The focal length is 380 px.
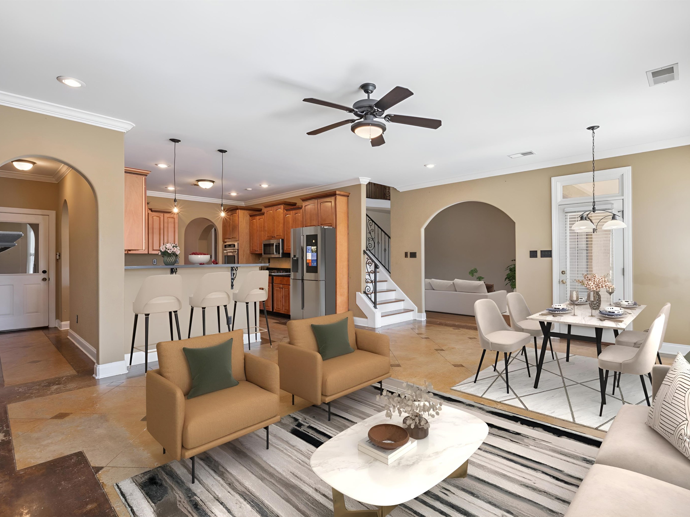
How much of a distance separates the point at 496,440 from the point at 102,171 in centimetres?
468

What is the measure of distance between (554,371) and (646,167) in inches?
124

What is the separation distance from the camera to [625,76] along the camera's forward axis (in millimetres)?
3084

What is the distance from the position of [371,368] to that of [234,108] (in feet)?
9.55

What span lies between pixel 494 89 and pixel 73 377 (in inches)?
208

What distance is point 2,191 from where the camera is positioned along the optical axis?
6.53 m

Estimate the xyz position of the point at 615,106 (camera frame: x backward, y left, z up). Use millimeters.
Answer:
(-3678, -2735, 1537)

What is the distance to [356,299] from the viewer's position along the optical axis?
7450 millimetres

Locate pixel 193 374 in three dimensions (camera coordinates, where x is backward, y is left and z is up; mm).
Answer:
(-2676, 1054, -814)

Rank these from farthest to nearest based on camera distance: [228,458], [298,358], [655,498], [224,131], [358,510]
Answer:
[224,131] → [298,358] → [228,458] → [358,510] → [655,498]

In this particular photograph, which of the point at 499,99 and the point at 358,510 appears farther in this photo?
the point at 499,99

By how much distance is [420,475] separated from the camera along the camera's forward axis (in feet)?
5.79

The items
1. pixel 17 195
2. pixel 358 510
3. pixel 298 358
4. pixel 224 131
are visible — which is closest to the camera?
pixel 358 510

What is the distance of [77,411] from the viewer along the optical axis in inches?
134

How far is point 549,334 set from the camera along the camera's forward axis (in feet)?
12.6

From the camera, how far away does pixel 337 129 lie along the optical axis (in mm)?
4469

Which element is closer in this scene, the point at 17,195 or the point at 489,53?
the point at 489,53

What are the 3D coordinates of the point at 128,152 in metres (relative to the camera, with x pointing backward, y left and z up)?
(-5.53, 3.10, 1.52)

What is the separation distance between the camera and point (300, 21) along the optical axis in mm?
2449

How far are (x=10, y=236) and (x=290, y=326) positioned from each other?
8.75 ft

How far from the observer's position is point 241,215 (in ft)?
32.0

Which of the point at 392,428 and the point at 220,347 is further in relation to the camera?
the point at 220,347

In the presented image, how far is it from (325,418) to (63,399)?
255cm
